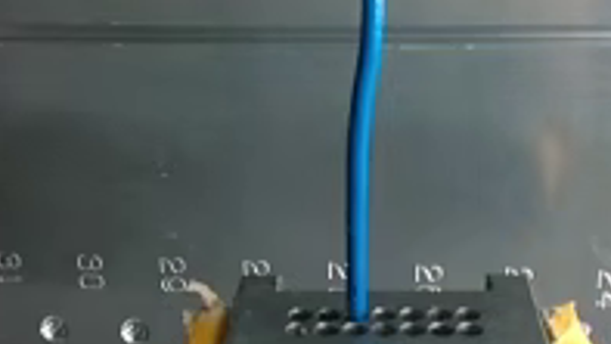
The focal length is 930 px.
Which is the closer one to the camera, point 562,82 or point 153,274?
point 562,82

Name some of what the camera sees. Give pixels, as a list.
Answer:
- blue cable (364,128)

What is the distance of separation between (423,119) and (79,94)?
7.7 centimetres

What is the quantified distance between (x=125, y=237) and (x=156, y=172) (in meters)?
0.018

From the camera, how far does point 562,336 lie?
0.382 ft

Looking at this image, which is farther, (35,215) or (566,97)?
(35,215)

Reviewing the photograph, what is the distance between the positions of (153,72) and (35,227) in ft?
0.159

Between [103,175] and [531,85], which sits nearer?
[531,85]

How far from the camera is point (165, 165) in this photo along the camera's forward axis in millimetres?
213

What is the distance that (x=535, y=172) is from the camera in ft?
0.647

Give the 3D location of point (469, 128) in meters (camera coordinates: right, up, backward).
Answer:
(0.035, 0.009, -0.198)

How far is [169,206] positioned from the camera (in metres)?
0.215

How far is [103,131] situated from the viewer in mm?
213

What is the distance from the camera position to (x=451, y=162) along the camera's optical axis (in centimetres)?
20.0

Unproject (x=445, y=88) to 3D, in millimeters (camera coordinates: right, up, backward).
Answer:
(29, 18, -196)

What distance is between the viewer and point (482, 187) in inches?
7.88

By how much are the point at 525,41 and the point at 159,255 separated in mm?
96

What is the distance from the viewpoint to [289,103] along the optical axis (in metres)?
0.204
